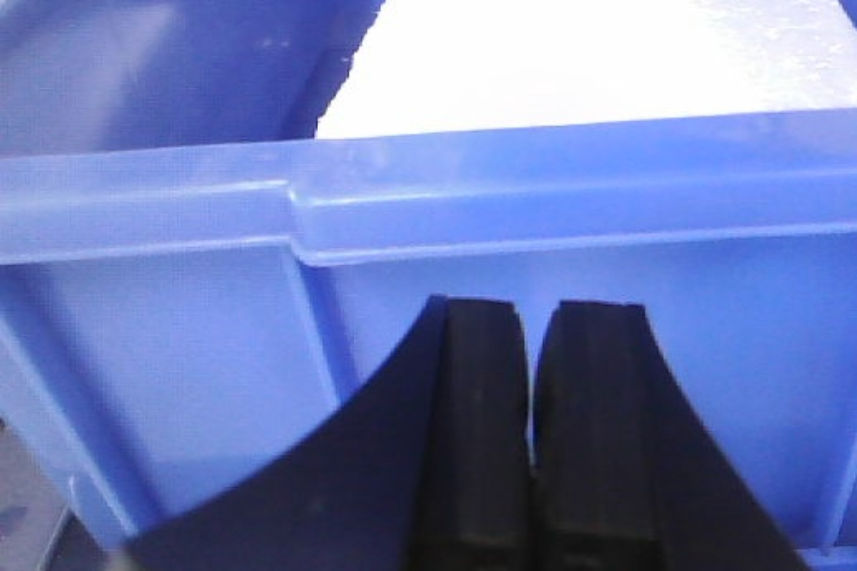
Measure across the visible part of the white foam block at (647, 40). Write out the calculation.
Real size ≈ 24.1 cm
Edges: (353, 58), (855, 28)
Apparent size = √((855 − 353)² + (58 − 28)²) = 503 px
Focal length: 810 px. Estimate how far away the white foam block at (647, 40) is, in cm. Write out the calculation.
Depth = focal length × real size ÷ apparent size = 810 × 24.1 ÷ 503 = 38.8 cm
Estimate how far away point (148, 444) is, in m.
0.224
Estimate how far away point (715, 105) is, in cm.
34.7
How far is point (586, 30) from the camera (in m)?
0.411
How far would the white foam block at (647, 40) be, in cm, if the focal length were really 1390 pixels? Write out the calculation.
Depth = focal length × real size ÷ apparent size = 1390 × 24.1 ÷ 503 = 66.6 cm
